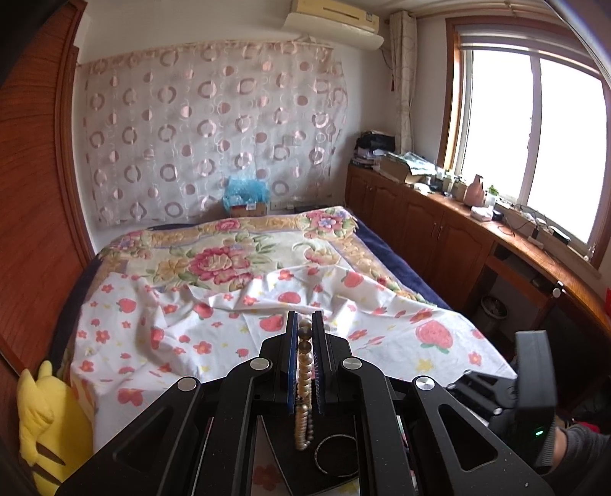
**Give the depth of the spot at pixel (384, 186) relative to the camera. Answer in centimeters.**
Depth: 175.0 centimeters.

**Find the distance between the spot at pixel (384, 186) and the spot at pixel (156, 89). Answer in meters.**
About 1.974 meters.

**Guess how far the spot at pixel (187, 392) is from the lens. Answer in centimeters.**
5.9 centimeters or so.

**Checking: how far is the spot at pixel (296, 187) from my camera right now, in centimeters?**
Approximately 203.2 centimeters.

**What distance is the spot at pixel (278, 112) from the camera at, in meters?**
Somewhere near 1.631 meters.

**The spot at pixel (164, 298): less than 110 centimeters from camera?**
Yes.

